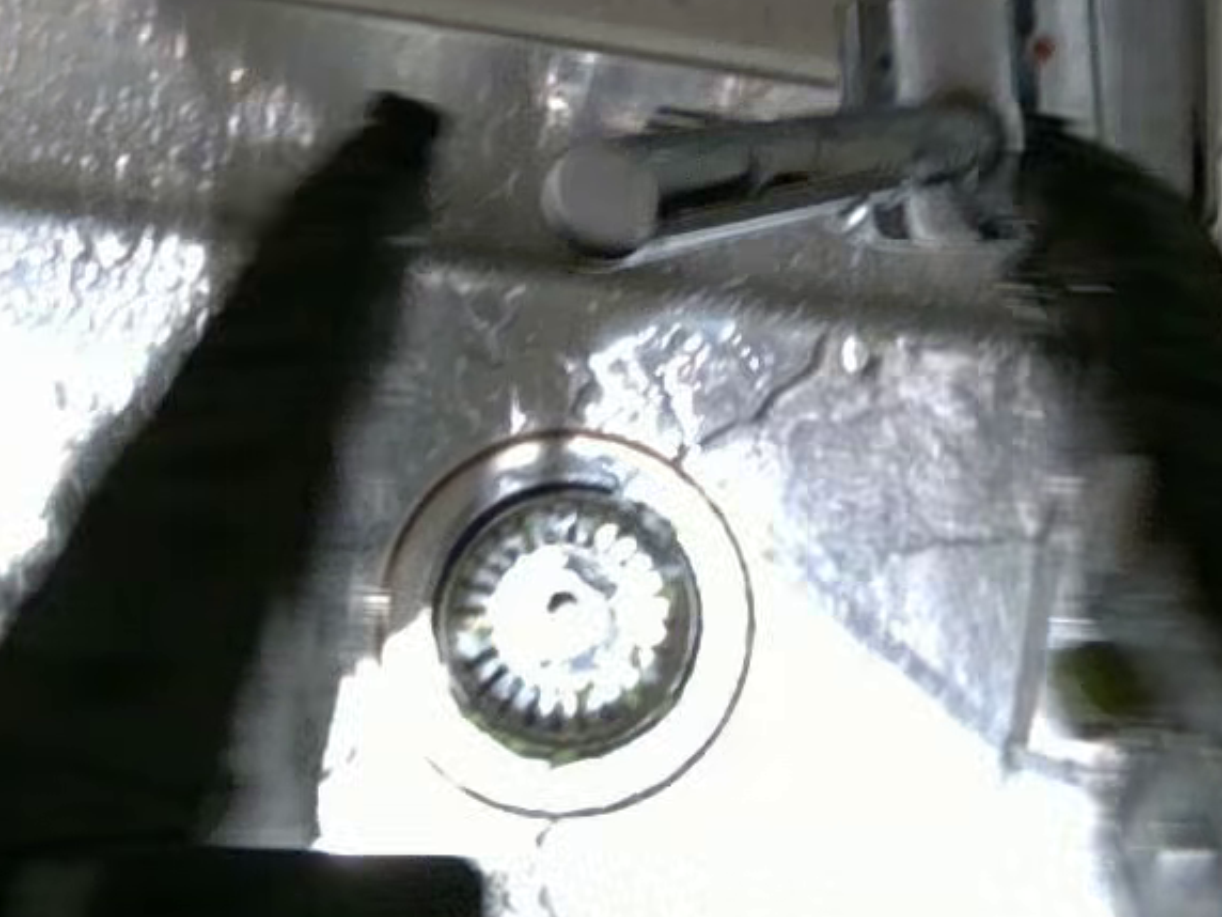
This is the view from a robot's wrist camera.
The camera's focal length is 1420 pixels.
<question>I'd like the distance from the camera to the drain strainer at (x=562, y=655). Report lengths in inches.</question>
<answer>16.4</answer>
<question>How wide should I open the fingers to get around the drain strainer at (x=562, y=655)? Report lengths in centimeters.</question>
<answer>10.7</answer>
